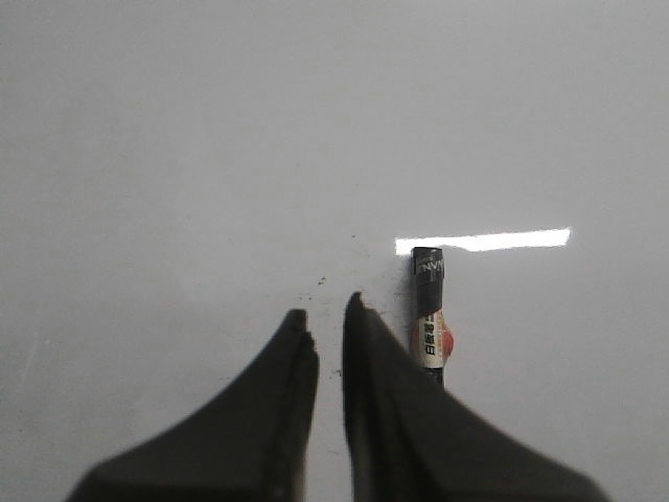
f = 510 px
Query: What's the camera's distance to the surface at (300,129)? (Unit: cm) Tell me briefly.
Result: Around 39.6 cm.
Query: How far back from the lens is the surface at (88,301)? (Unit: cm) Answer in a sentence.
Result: It's 39.1 cm away.
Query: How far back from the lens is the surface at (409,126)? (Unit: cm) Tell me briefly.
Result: 39.3 cm.
